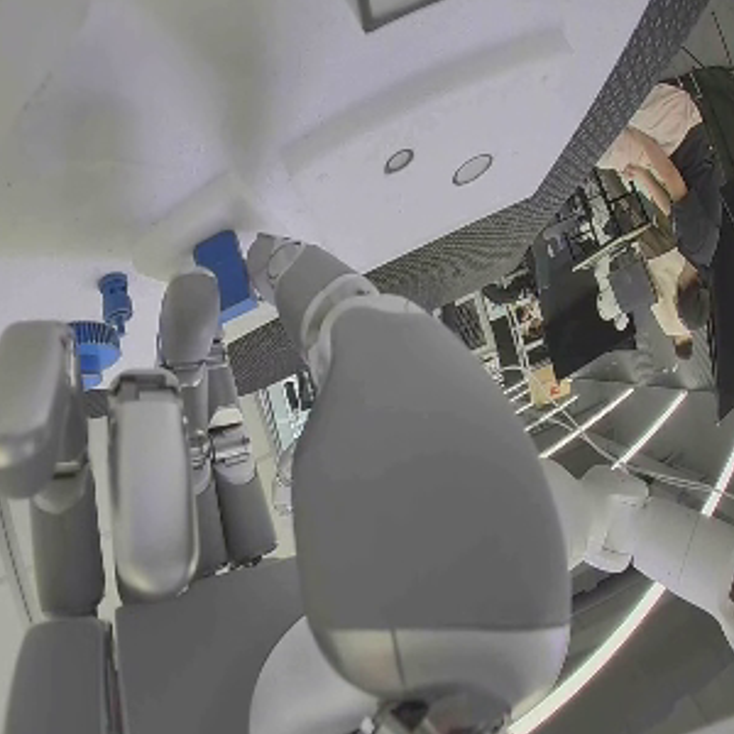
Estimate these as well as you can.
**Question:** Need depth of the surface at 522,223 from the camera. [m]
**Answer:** Somewhere near 0.331 m.

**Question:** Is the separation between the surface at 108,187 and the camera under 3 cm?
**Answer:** No

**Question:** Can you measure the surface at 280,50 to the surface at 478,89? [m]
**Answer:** The distance is about 0.072 m.

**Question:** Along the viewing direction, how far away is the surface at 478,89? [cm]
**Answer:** Close to 10.3 cm.

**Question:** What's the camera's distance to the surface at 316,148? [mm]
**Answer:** About 103 mm from the camera.

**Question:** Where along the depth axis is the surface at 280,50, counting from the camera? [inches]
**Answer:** That's 2.7 in.

